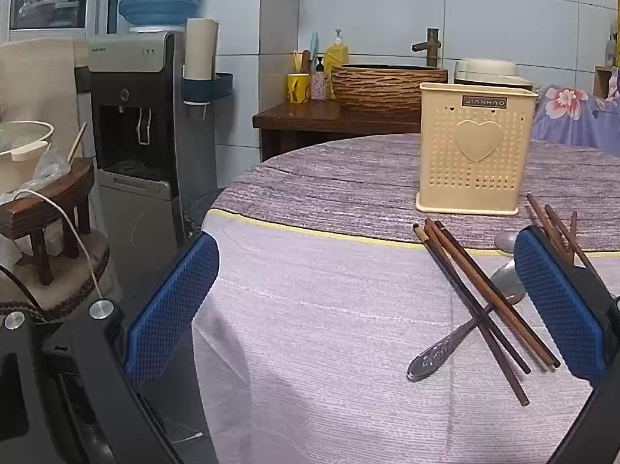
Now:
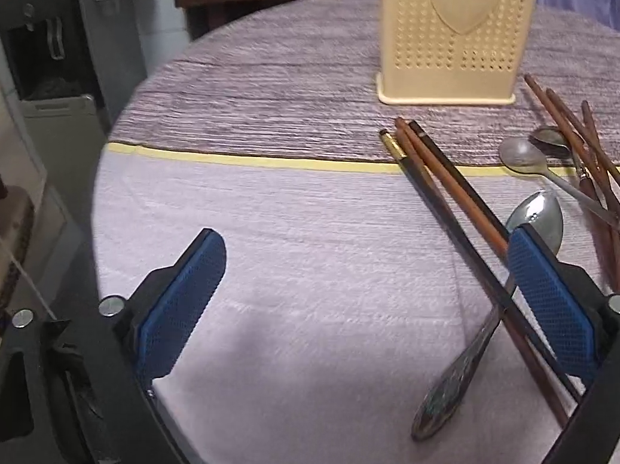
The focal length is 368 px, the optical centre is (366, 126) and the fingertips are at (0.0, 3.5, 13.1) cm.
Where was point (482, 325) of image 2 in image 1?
[463, 326]
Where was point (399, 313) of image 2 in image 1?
[411, 317]
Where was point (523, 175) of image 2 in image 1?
[510, 254]
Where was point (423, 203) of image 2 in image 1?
[437, 266]
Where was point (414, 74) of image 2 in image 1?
[442, 191]
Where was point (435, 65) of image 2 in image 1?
[457, 184]
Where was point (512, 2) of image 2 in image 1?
[511, 137]
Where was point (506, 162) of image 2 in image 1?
[500, 247]
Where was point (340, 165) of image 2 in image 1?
[384, 242]
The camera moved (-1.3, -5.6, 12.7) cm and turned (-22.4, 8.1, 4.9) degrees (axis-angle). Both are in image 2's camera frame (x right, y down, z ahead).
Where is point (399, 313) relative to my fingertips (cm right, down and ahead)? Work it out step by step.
Match in image 1: (411, 317)
Lens distortion: significant, but it mostly cancels in the depth
Without the rotation = (411, 317) rotated by (22.4, -8.1, -4.9) degrees = (365, 156)
Disparity in y = 156 - 313 = -157 px
Pixels from centre = 156 - 126 = 30 px
Depth = (focal length * move down - pixels from centre * move ahead) / disparity = (368 * (-5.6) - 30 * 12.7) / (-157) = (-2060.8 - 381) / (-157) = -2441.8 / (-157) = 15.6 cm
Right of the camera: about 1.5 cm
Down from the camera: about 8.8 cm
From the fingertips = (right, down, depth) - fingertips = (1.5, 8.8, 15.6) - (0.0, 3.5, 13.1) = (1.5, 5.3, 2.5) cm
Between the fingers? no
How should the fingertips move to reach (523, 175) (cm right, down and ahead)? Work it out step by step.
Match in image 1: (510, 254)
Lens distortion: too large to triangulate
Depth by eye: about 25.0 cm
Right of the camera: about 11.5 cm
Down from the camera: about 3.5 cm
From the fingertips = (right, down, depth) - fingertips = (11.5, 3.5, 25.0) - (0.0, 3.5, 13.1) = (11.5, 0.0, 11.9) cm
Between the fingers? no
